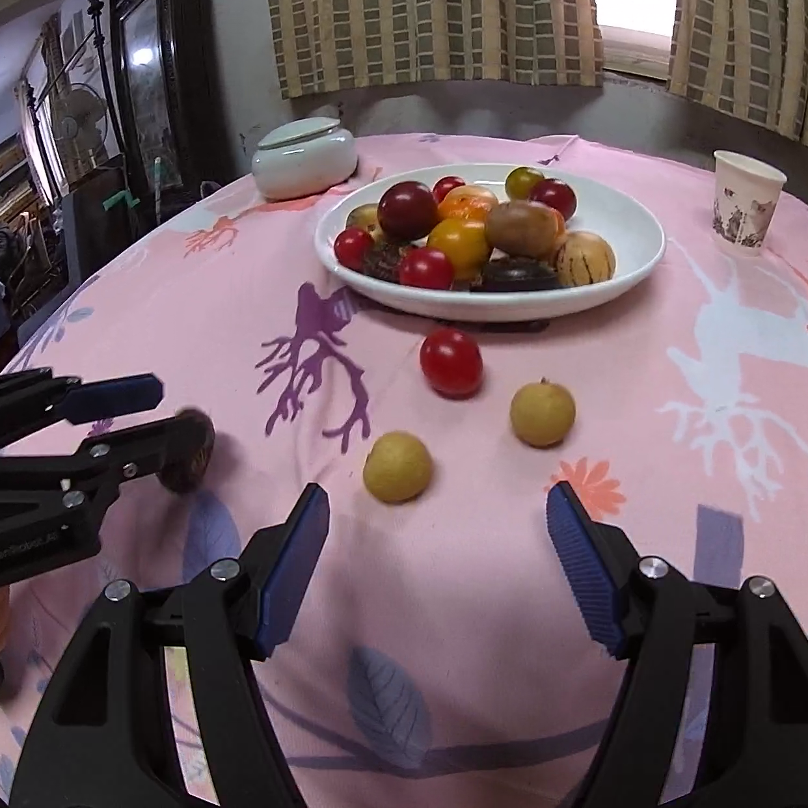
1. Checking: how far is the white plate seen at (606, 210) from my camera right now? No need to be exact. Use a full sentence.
The distance from the camera to the white plate seen at (606, 210) is 29 centimetres.
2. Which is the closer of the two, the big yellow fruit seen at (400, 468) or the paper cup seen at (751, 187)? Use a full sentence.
Looking at the big yellow fruit seen at (400, 468) and the paper cup seen at (751, 187), what sits nearer the lens is the big yellow fruit.
